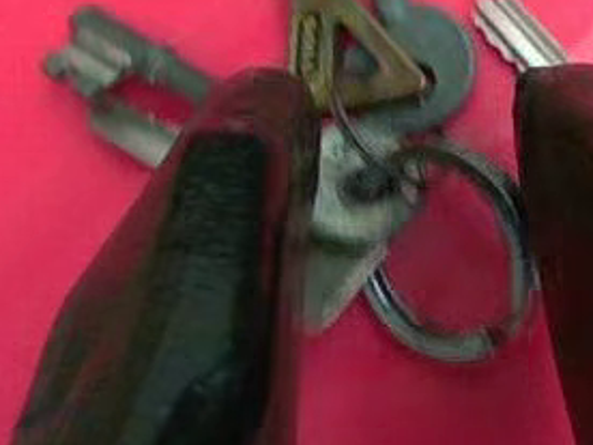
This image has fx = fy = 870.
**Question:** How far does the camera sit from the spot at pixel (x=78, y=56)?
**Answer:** 12.2 cm

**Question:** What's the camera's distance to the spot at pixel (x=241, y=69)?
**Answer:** 11.2 cm

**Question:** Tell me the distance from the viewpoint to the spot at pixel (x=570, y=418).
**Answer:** 8.1 cm

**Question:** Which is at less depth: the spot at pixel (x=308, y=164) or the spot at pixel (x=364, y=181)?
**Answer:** The spot at pixel (x=308, y=164)

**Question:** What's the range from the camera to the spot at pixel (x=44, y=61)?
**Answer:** 12.6 cm

